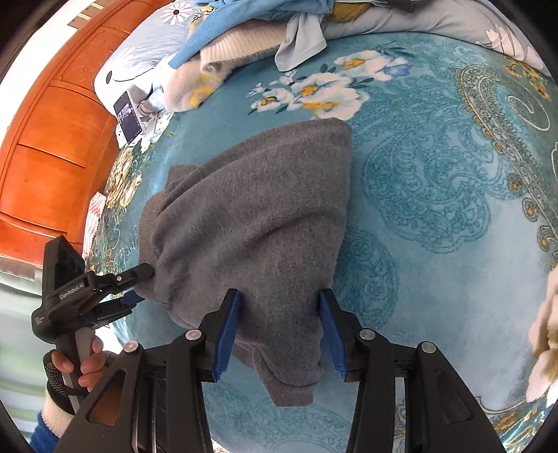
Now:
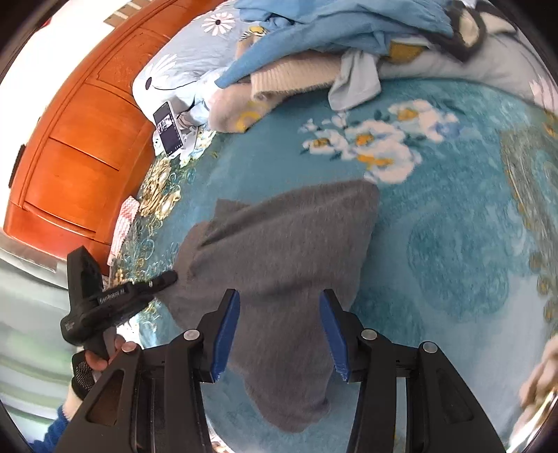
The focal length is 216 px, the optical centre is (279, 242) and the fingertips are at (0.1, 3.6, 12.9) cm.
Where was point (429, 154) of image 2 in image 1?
[377, 92]
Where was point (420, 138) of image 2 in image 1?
[367, 80]
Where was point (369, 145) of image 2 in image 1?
[315, 93]
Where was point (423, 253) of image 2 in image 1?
[380, 181]
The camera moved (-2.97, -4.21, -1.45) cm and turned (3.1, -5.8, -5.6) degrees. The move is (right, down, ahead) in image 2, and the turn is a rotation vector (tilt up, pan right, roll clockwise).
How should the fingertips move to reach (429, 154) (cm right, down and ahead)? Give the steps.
In image 1: (377, 92)
Lens distortion: too large to triangulate
Depth ≈ 18.1 cm
Right of the camera ≈ 16.7 cm
Down from the camera ≈ -9.8 cm
Offset = (right, down, depth) - fingertips = (16.7, -9.8, 18.1) - (0.1, 3.6, 12.9) = (16.6, -13.4, 5.2) cm
Would the fingertips close on that exact spot? no
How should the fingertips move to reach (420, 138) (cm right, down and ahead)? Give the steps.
In image 1: (367, 80)
Lens distortion: too large to triangulate
Depth ≈ 19.0 cm
Right of the camera ≈ 16.6 cm
Down from the camera ≈ -12.3 cm
Offset = (right, down, depth) - fingertips = (16.6, -12.3, 19.0) - (0.1, 3.6, 12.9) = (16.5, -15.9, 6.1) cm
Would the fingertips close on that exact spot? no
